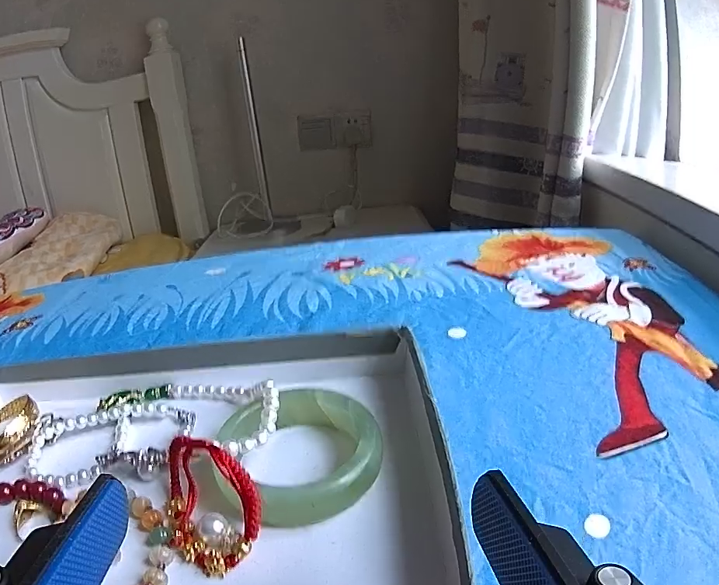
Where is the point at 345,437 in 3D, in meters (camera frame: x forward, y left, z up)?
(0.223, 0.006, -0.069)

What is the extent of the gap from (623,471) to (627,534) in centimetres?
3.9

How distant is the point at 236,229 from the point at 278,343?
886 mm

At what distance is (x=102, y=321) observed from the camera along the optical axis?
1.241 ft

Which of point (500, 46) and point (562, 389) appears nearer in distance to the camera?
point (562, 389)

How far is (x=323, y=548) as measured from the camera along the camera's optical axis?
0.553ft

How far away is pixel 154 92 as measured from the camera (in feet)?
3.260

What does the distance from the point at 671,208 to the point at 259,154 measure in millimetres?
864

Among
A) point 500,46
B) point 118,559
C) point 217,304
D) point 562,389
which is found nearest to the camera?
point 118,559

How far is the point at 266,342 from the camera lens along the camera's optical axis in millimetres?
264

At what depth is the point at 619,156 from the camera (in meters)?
0.649

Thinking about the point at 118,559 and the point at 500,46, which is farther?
the point at 500,46

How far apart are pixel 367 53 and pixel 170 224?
2.122 feet

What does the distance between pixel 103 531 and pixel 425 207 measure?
116.1 cm

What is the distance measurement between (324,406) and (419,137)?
1.012m

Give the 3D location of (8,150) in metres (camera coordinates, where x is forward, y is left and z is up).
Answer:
(1.015, 0.932, 0.429)

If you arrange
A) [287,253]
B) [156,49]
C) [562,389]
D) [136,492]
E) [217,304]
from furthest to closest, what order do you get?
[156,49] > [287,253] > [217,304] > [562,389] > [136,492]

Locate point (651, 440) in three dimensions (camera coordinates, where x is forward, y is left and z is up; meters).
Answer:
(0.208, -0.155, -0.070)

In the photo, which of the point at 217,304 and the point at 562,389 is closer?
the point at 562,389

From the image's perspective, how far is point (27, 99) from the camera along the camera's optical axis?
3.176 ft

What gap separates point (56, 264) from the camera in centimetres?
86.8

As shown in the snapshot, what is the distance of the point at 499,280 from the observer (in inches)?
15.46

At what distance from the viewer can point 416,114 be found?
110.3cm
